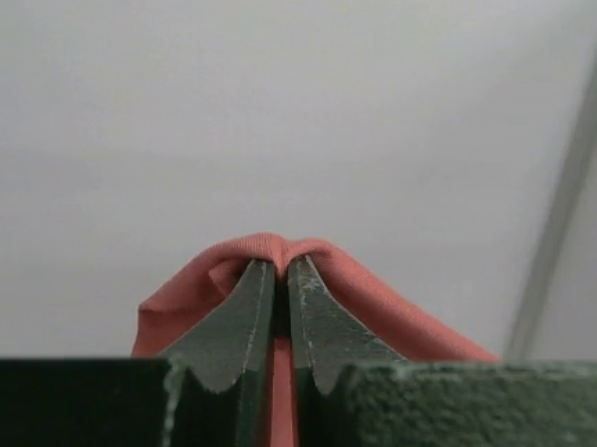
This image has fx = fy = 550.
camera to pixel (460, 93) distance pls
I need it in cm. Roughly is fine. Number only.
82
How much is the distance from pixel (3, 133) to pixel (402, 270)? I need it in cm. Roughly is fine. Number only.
62
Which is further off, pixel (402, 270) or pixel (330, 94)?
pixel (402, 270)
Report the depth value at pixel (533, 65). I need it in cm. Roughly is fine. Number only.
86
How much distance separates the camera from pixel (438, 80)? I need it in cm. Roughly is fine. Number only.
80
